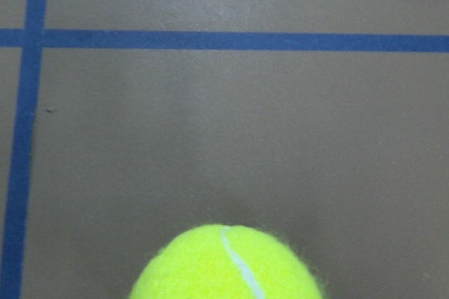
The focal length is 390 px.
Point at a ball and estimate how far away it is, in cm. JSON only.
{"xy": [216, 269], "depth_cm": 12.2}
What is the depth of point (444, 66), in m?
0.216
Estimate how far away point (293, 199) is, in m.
0.193
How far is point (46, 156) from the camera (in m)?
0.193
